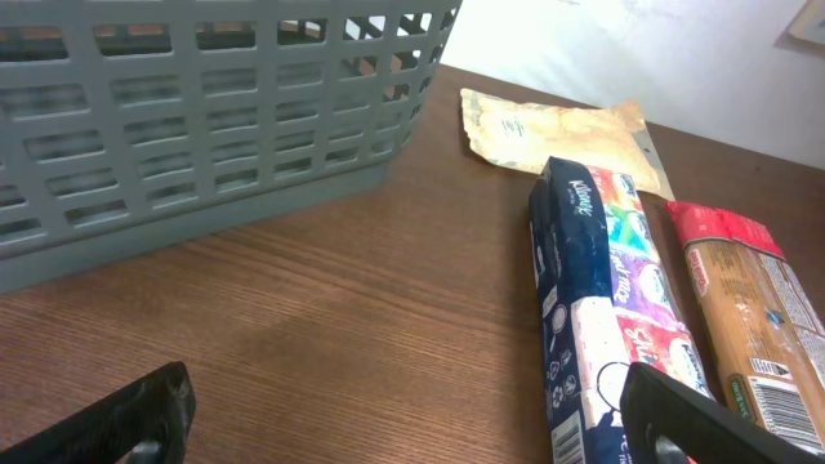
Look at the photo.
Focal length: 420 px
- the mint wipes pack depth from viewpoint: 22.9 cm
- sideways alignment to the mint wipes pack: 11.1 cm to the right
